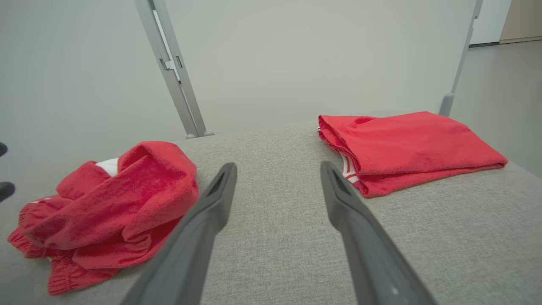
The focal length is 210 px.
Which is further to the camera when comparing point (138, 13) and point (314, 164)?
point (138, 13)

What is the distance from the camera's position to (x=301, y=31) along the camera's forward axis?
2.094ft

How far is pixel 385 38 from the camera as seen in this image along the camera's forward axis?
2.190ft

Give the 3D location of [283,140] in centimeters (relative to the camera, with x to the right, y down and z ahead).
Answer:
(2.4, -2.1, 38.4)

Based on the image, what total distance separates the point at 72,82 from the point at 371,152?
0.892m

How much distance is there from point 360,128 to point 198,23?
562mm

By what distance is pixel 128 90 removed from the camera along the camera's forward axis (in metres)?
0.685

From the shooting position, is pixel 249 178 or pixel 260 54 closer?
pixel 249 178

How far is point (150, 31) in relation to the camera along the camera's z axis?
60.6cm

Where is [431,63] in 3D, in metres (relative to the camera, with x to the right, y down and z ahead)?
(0.568, -0.312, 0.722)

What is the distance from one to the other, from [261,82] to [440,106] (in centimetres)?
71.2

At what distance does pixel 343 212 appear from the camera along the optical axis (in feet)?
0.268

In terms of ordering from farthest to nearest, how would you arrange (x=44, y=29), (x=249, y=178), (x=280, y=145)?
(x=44, y=29) → (x=280, y=145) → (x=249, y=178)

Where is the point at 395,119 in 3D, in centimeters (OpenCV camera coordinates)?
(20.4, -5.3, 33.9)

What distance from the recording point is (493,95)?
1249 mm

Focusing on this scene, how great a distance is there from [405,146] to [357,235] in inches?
9.72

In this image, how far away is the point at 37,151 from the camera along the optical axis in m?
0.761

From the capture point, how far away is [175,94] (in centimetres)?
70.6

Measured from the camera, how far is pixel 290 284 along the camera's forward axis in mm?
177

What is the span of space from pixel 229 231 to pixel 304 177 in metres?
0.118

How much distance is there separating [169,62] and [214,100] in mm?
177

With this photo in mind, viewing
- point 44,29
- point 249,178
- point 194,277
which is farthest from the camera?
point 44,29

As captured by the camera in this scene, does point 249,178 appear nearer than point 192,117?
Yes
